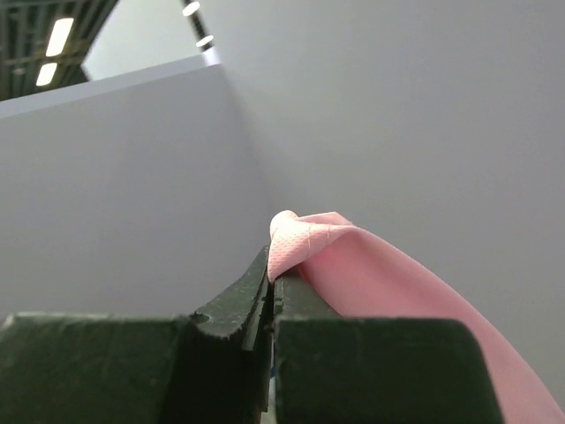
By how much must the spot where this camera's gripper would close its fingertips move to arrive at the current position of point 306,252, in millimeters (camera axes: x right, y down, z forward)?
(11, -5, -38)

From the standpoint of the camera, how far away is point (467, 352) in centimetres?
3.2

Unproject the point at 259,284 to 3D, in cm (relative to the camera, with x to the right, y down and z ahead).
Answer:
(-0.9, 2.2, 10.1)

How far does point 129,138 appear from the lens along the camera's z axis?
0.782m

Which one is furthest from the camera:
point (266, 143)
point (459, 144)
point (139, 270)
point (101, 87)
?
point (266, 143)

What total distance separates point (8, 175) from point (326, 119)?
632 millimetres

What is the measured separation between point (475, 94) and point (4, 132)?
0.823m

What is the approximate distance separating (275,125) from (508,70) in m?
0.511

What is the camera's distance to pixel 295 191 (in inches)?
35.24

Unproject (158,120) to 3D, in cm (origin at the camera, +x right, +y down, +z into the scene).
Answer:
(-30.9, -21.2, 81.4)

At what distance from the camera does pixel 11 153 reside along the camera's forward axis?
0.662 meters

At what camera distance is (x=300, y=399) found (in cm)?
2.9

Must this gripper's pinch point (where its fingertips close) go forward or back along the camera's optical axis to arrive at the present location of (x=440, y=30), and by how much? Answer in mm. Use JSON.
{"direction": "forward", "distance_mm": 330}

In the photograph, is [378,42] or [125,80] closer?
[378,42]

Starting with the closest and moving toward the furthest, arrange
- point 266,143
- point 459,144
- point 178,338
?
point 178,338
point 459,144
point 266,143

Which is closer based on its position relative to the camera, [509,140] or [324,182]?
[509,140]

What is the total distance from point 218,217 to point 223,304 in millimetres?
857

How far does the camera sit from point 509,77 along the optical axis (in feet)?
1.463

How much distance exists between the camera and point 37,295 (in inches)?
27.71

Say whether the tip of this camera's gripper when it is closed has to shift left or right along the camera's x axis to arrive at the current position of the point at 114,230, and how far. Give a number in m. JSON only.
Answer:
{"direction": "left", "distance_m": 0.391}

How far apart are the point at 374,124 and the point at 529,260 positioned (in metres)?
0.335

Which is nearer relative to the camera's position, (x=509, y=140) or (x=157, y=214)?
(x=509, y=140)

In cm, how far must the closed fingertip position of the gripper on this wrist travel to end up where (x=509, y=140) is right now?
47.2

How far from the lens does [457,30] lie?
46.5 cm

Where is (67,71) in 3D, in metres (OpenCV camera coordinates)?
(-3.026, -1.896, 4.673)

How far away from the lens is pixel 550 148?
0.450 m

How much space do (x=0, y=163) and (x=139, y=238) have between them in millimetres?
297
